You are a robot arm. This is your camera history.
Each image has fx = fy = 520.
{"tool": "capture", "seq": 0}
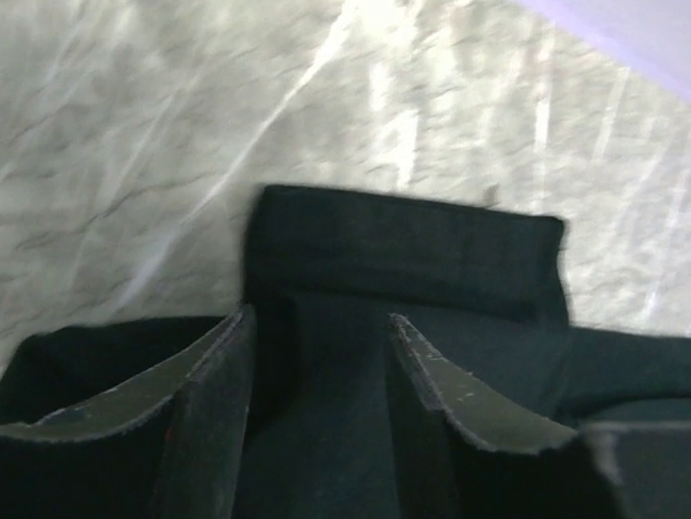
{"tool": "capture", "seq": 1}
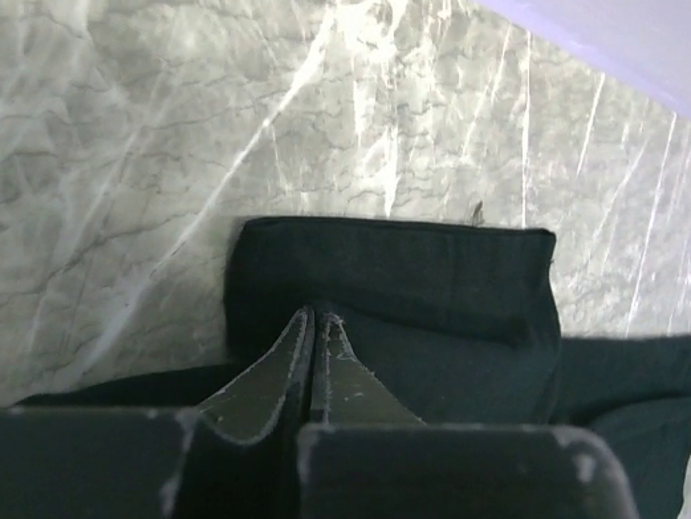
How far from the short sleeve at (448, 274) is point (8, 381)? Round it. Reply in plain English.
Best guess: 16 centimetres.

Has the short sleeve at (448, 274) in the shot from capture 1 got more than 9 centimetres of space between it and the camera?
yes

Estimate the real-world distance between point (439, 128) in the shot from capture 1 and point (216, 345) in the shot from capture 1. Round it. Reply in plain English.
About 12 centimetres apart.

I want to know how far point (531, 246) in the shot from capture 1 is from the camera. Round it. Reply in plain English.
27 centimetres, roughly.

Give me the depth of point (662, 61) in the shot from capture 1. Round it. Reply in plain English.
About 31 centimetres.

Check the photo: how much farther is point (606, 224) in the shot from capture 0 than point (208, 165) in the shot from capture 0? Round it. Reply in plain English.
The gap is 18 centimetres.

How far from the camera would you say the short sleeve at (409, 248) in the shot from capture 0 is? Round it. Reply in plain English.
Depth: 21 centimetres.

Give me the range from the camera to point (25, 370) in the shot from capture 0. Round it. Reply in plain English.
13 centimetres from the camera.

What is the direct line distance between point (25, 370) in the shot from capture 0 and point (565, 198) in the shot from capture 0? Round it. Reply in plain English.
They're about 27 centimetres apart.

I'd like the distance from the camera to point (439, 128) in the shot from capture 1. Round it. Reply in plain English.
It's about 21 centimetres away.

